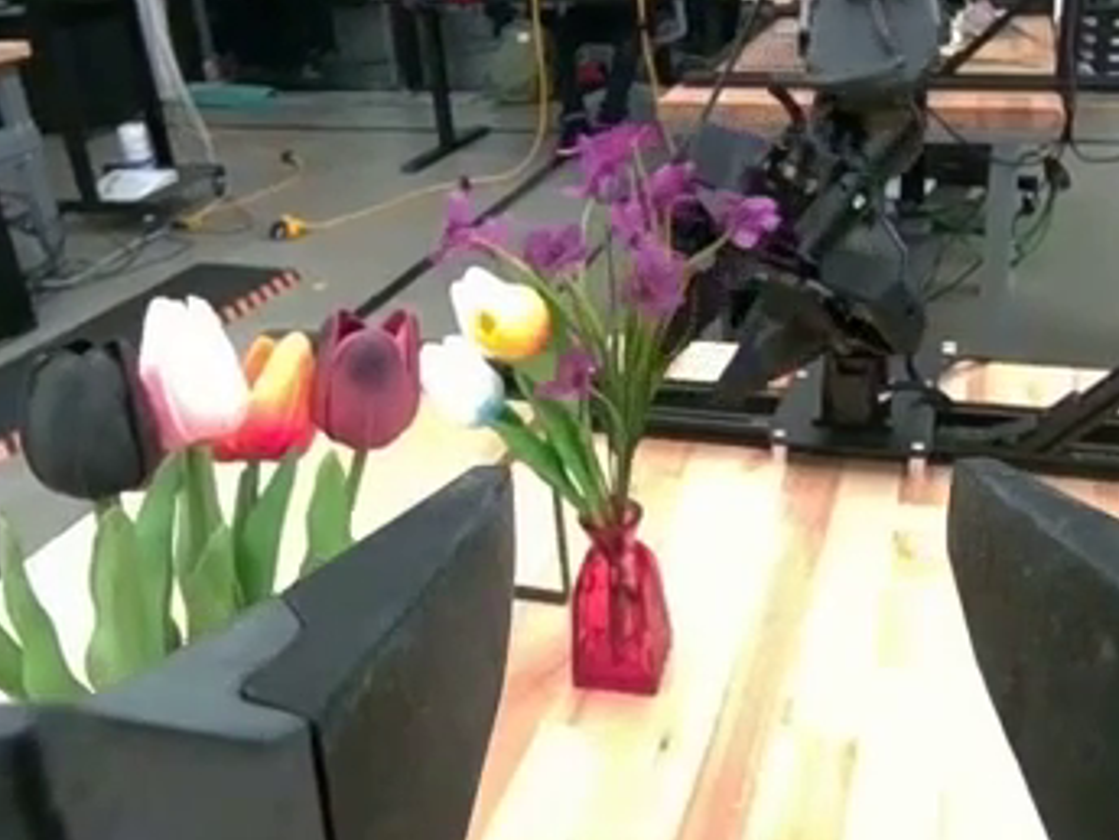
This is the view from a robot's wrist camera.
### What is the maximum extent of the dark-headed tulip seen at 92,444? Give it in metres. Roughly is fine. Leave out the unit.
0.05

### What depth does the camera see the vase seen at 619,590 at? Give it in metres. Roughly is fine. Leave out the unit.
0.61

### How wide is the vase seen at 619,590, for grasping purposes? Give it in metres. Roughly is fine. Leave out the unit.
0.05

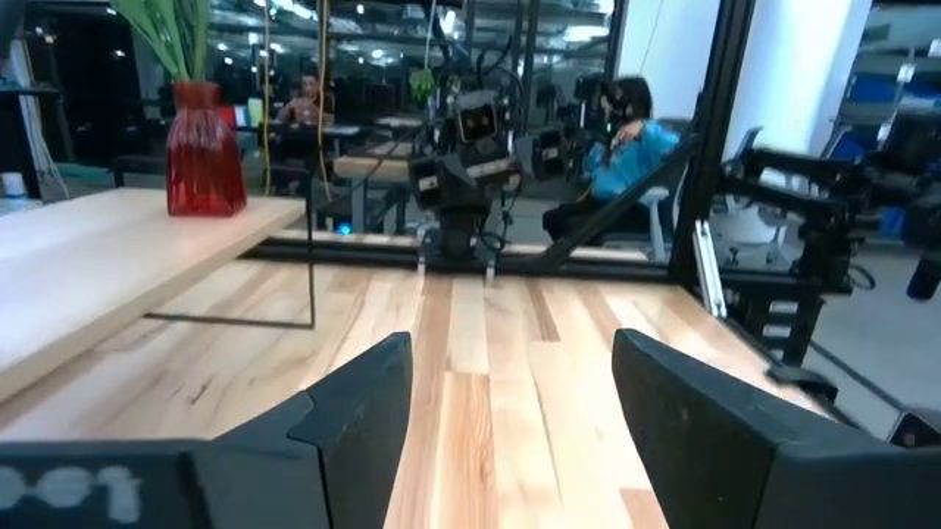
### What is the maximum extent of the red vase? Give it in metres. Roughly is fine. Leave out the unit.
0.11

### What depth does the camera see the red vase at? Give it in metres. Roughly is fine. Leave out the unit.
0.40

